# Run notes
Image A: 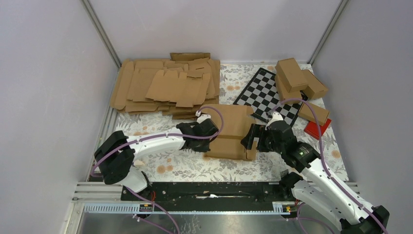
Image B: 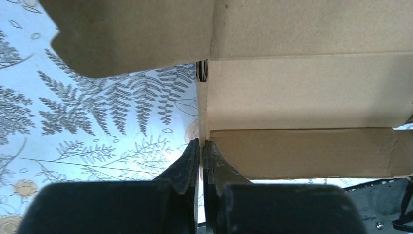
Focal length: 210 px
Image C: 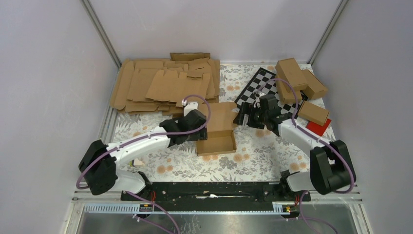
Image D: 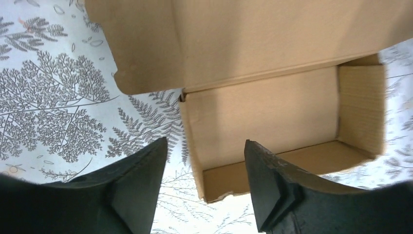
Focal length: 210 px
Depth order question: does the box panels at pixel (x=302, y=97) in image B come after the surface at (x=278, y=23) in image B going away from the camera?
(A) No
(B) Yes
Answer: (B)
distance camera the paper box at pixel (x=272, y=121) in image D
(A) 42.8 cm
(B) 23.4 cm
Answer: (B)
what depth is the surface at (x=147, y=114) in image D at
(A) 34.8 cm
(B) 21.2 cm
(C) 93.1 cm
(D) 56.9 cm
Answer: (B)
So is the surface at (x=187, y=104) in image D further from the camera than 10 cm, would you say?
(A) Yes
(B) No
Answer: (A)
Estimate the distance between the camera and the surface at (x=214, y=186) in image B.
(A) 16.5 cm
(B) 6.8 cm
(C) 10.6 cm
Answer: (B)
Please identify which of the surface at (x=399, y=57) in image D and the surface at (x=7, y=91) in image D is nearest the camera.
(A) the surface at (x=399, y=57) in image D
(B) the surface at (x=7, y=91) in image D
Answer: (B)
